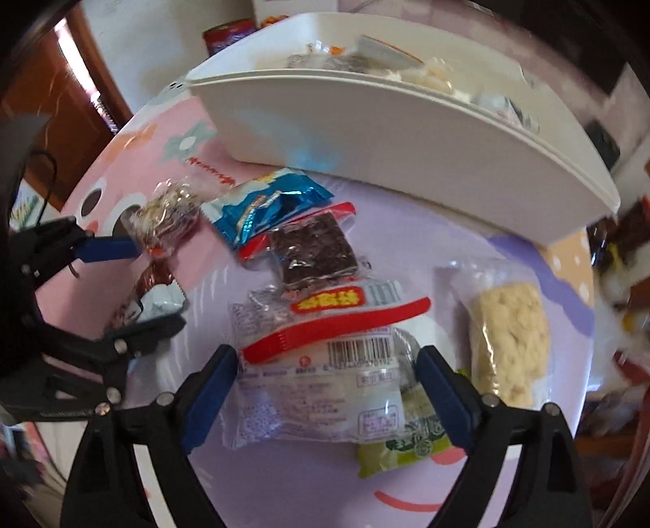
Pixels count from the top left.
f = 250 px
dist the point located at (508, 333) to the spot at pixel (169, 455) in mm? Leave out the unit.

150

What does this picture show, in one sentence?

It shows black and blue gripper jaws around a group of packaged snacks on a patterned pastel surface, with a white bin behind them.

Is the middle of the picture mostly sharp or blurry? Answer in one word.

Sharp

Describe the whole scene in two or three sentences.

Several small wrapped snacks lie on a colourful pastel surface with cartoon-like patterns, in front of a white open container that holds more packets. Black gripper jaws with blue pads reach in from the bottom, and another dark gripper is at the left. Other household clutter is visible around the edges.

